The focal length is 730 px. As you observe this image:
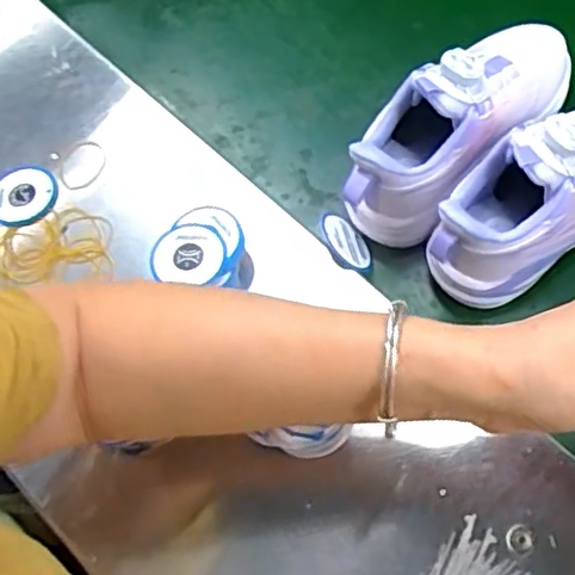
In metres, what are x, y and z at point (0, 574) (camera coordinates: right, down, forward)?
(-0.111, 0.113, 0.320)

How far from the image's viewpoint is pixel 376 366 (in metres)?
0.344

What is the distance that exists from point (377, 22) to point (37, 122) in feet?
0.945

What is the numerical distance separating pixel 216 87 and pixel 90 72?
0.098 meters

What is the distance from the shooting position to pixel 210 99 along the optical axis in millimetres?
610

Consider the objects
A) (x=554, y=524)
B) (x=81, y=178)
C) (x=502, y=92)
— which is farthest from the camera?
(x=81, y=178)

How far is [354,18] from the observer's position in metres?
0.626

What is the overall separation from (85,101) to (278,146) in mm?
152

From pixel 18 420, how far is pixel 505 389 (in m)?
0.211

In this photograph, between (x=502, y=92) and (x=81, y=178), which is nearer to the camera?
(x=502, y=92)

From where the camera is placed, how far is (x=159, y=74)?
24.56 inches

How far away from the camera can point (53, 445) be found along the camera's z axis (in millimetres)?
394

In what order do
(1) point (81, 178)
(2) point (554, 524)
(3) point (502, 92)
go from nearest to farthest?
(2) point (554, 524) < (3) point (502, 92) < (1) point (81, 178)

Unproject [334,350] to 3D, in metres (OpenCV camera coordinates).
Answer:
(0.023, 0.029, 0.345)

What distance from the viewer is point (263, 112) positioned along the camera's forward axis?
600 millimetres

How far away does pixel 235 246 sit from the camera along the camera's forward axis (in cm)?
49.8

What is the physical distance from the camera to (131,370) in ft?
1.184

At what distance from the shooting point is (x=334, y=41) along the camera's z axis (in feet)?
2.037

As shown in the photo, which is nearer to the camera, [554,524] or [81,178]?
[554,524]

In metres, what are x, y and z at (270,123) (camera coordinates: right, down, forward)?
(-0.012, -0.134, 0.593)

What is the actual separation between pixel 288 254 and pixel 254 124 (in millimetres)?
132

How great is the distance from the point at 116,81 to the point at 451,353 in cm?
39.3
